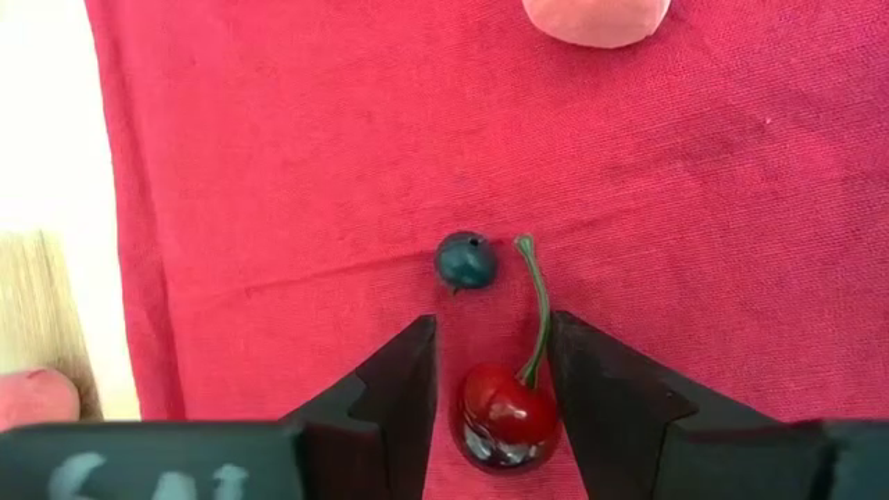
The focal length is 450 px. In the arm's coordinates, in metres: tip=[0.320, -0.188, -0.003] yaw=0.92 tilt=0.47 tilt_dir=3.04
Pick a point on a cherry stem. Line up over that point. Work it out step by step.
Cherry stem: pixel (525, 375)
Going straight down, the gripper lands at: (492, 331)
Error right in the image ≈ 0.008 m
Error up in the image ≈ -0.009 m
Image right, in the arm's axes = (cos(yaw), sin(yaw)) = (cos(0.92), sin(0.92)) = (0.606, 0.796)
Image up, in the arm's axes = (-sin(yaw), cos(yaw)) = (-0.796, 0.606)
Move = error right × image right + error up × image up = 0.008 × (0.606, 0.796) + (-0.009) × (-0.796, 0.606) = (0.012, 0.001) m
Goal = tip + move = (0.320, -0.188) + (0.012, 0.001) = (0.332, -0.187) m
Length of the move = √(0.012² + 0.001²) = 0.012 m
Lined up already (within 0.02 m)? 0.012 < 0.02, so yes
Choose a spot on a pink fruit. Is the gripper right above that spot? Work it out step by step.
Pink fruit: pixel (593, 22)
Going straight down, the gripper lands at: (492, 331)
Error right in the image ≈ 0.024 m
Error up in the image ≈ 0.066 m
Image right, in the arm's axes = (cos(yaw), sin(yaw)) = (cos(0.92), sin(0.92)) = (0.606, 0.796)
Image up, in the arm's axes = (-sin(yaw), cos(yaw)) = (-0.796, 0.606)
Move = error right × image right + error up × image up = 0.024 × (0.606, 0.796) + 0.066 × (-0.796, 0.606) = (-0.038, 0.059) m
Goal = tip + move = (0.320, -0.188) + (-0.038, 0.059) = (0.282, -0.129) m
Length of the move = √((-0.038)² + 0.059²) = 0.070 m
Lined up (within 0.02 m)? 0.070 ≥ 0.02, so no
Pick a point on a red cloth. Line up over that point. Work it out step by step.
Red cloth: pixel (338, 129)
Going straight down, the gripper lands at: (492, 331)
Error right in the image ≈ -0.043 m
Error up in the image ≈ 0.054 m
Image right, in the arm's axes = (cos(yaw), sin(yaw)) = (cos(0.92), sin(0.92)) = (0.606, 0.796)
Image up, in the arm's axes = (-sin(yaw), cos(yaw)) = (-0.796, 0.606)
Move = error right × image right + error up × image up = -0.043 × (0.606, 0.796) + 0.054 × (-0.796, 0.606) = (-0.069, -0.002) m
Goal = tip + move = (0.320, -0.188) + (-0.069, -0.002) = (0.251, -0.190) m
Length of the move = √((-0.069)² + (-0.002)²) = 0.069 m
Lined up already (within 0.02 m)? 0.069 ≥ 0.02, so no
